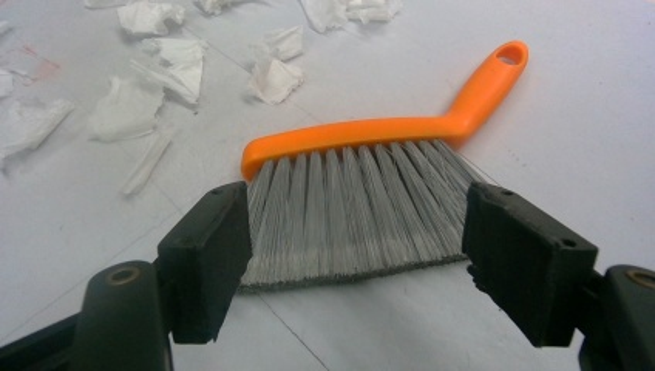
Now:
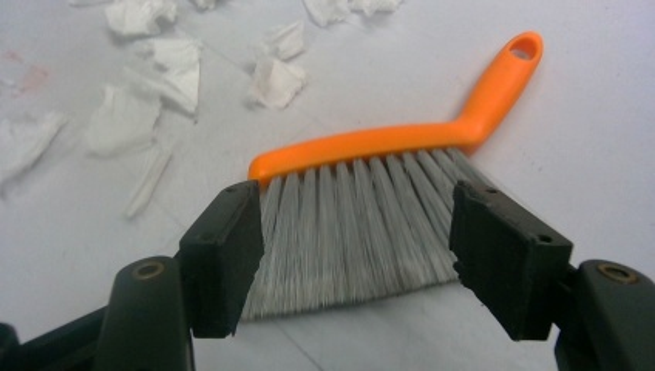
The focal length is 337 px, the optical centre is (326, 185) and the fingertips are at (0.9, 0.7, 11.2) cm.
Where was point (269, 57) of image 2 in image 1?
[269, 57]
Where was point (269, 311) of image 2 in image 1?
[254, 281]
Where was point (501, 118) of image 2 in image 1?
[487, 115]
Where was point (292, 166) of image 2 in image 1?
[285, 150]
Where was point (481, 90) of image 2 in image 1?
[468, 90]
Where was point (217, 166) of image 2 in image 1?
[213, 152]
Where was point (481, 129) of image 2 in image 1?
[467, 124]
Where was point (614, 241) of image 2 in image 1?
[593, 233]
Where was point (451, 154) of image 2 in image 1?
[437, 145]
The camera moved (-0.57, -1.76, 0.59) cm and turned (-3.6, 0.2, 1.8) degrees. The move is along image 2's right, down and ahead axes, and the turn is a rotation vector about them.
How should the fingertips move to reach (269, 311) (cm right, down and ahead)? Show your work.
In image 1: (254, 281)
Lens distortion: small
Corrected for the turn = (254, 281) rotated by (3.6, -0.2, -1.8) degrees = (257, 261)
Disparity in y = 261 - 311 = -50 px
Pixels from centre = 261 - 185 = 76 px
Depth = (focal length × move down - pixels from centre × move ahead) / disparity = (337 × (-1.76) - 76 × 0.59) / (-50) = (-593.12 - 44.84) / (-50) = -637.96 / (-50) = 12.8 cm
Right of the camera = (x - centre x) × depth / focal length = (269 - 326) × 12.8 / 337 = -2.2 cm
Down from the camera = (y - centre y) × depth / focal length = (311 - 185) × 12.8 / 337 = 4.8 cm
From the fingertips = (right, down, depth) - fingertips = (-2.2, 4.8, 12.8) - (0.9, 0.7, 11.2) = (-3.1, 4.1, 1.6) cm
Would the fingertips close on that exact spot? no
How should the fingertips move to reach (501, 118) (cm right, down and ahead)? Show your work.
In image 1: (487, 115)
Lens distortion: small
Corrected for the turn = (487, 115) rotated by (3.6, -0.2, -1.8) degrees = (485, 88)
Disparity in y = 88 - 118 = -30 px
Pixels from centre = 88 - 185 = -97 px
Depth = (focal length × move down - pixels from centre × move ahead) / disparity = (337 × (-1.76) - (-97) × 0.59) / (-30) = (-593.12 - (-57.23)) / (-30) = -535.89 / (-30) = 17.9 cm
Right of the camera = (x - centre x) × depth / focal length = (501 - 326) × 17.9 / 337 = 9.3 cm
Down from the camera = (y - centre y) × depth / focal length = (118 - 185) × 17.9 / 337 = -3.6 cm
From the fingertips = (right, down, depth) - fingertips = (9.3, -3.6, 17.9) - (0.9, 0.7, 11.2) = (8.4, -4.3, 6.7) cm
Would the fingertips close on that exact spot? no
